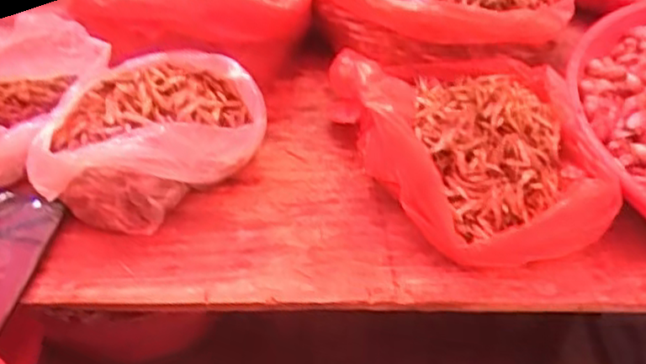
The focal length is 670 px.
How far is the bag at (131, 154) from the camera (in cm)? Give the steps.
Opposite edges: (50, 200), (238, 63)
Actual size: about 25.2 cm
Size in the image = sqrt((238 - 50)^2 + (200 - 63)^2) = 233 px
Depth = focal length * actual size / size in the image = 670 * 25.2 / 233 = 72.5 cm
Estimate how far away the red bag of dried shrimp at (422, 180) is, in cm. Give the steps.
Opposite edges: (328, 112), (620, 209)
Actual size: about 33.3 cm
Size in the image = sqrt((620 - 328)^2 + (209 - 112)^2) = 308 px
Depth = focal length * actual size / size in the image = 670 * 33.3 / 308 = 72.4 cm
